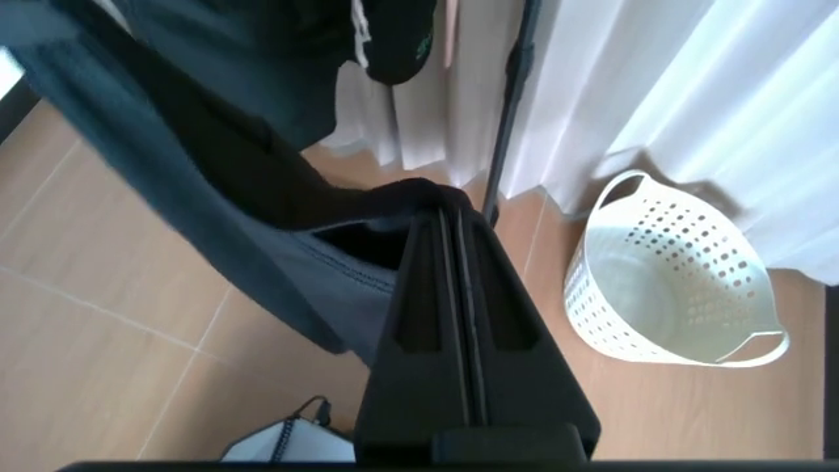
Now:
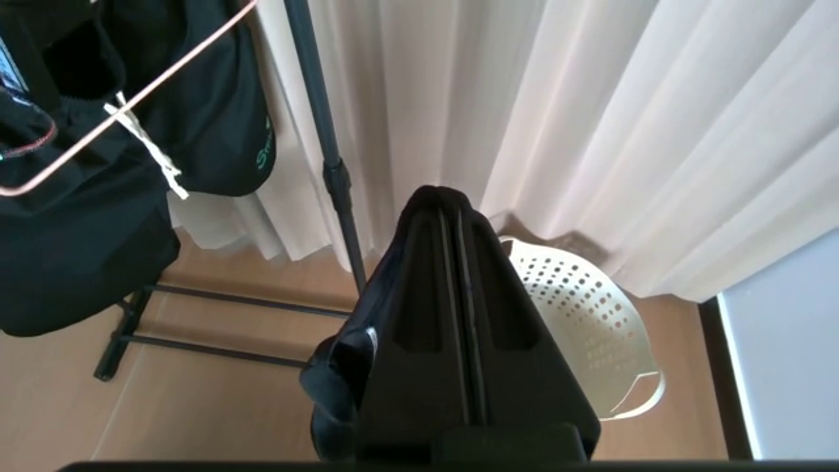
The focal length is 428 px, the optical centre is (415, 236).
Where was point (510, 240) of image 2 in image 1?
[641, 175]
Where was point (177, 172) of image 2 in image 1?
[368, 39]
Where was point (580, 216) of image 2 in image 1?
[719, 167]
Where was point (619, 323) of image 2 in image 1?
[739, 281]
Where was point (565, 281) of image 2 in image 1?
[685, 231]
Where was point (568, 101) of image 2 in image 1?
[764, 21]
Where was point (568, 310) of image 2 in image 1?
[678, 262]
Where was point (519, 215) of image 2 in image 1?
[653, 155]
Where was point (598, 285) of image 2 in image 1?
[724, 239]
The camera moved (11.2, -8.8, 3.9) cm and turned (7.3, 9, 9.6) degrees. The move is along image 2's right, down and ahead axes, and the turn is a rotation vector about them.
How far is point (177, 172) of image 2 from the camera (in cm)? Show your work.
Match in image 1: (368, 39)
Lens distortion: small
With the camera's turn undone = (368, 39) rotated by (-7.3, -9, -9.6) degrees = (275, 112)
Shift in x = 275 - 177 = 98 px
Pixels from centre = 275 - 415 = -140 px
Depth = (focal length × move right - pixels from centre × move ahead) / shift = (428 × 11.2 - (-140) × 3.9) / 98 = (4793.6 - (-546)) / 98 = 5339.6 / 98 = 54.5 cm
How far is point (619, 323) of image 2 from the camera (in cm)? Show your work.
Match in image 1: (739, 281)
Lens distortion: small
With the camera's turn undone = (739, 281) rotated by (-7.3, -9, -9.6) degrees = (654, 285)
Shift in y = 285 - 323 = -38 px
Pixels from centre = 285 - 236 = 49 px
Depth = (focal length × move down - pixels from centre × move ahead) / shift = (428 × (-8.8) - 49 × 3.9) / (-38) = (-3766.4 - 191.1) / (-38) = -3957.5 / (-38) = 104.1 cm
